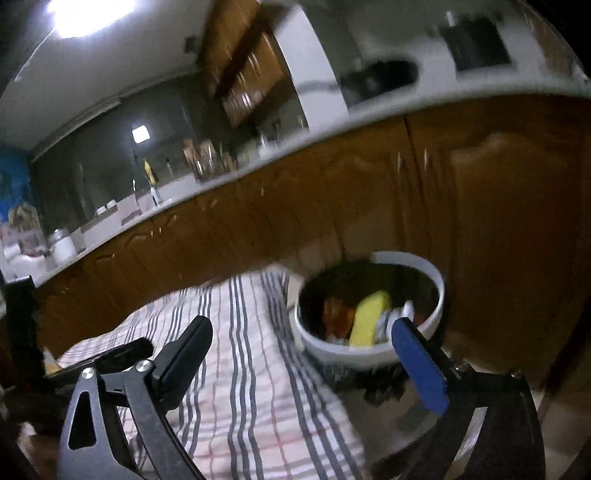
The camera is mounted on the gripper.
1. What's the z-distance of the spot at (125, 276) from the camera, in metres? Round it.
1.27 m
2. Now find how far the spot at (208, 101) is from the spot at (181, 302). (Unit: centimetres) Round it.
230 cm
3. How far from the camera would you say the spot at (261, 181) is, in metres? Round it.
1.23 m
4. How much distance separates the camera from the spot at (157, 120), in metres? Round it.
1.68 m
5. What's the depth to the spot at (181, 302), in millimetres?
501 mm
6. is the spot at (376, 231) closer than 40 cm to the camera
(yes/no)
no
